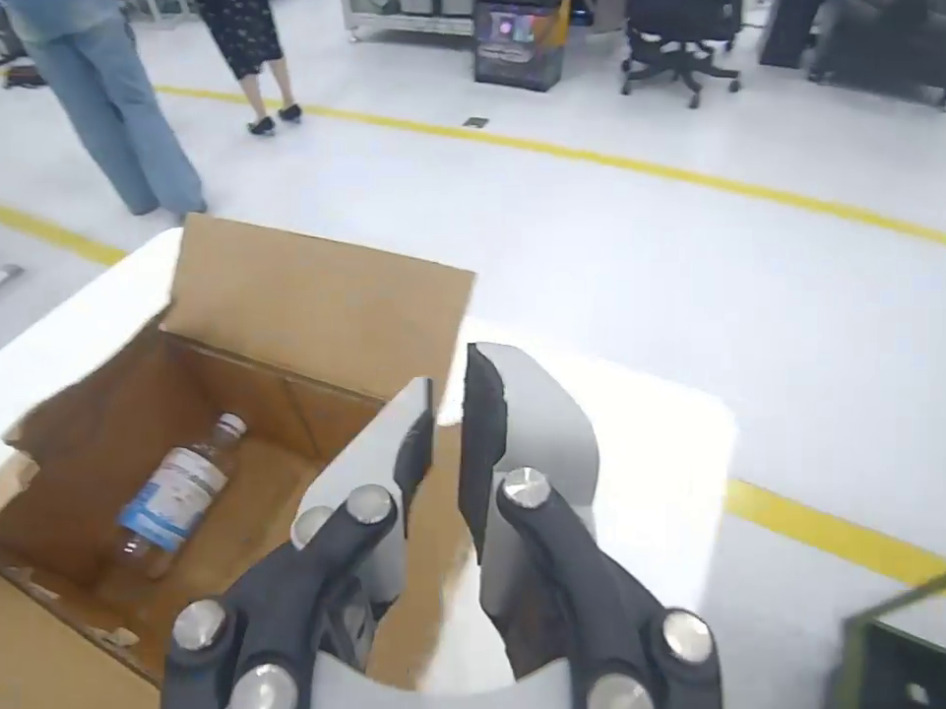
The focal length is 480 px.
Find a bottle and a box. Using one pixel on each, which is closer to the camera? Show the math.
Bottle: pixel (179, 492), depth ≈ 47.1 cm
Box: pixel (0, 666), depth ≈ 25.6 cm
Comparison: 25.6 < 47.1
Closer to the camera: box
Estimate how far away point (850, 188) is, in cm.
199.3
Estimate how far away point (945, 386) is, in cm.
131.2
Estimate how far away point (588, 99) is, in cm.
261.2
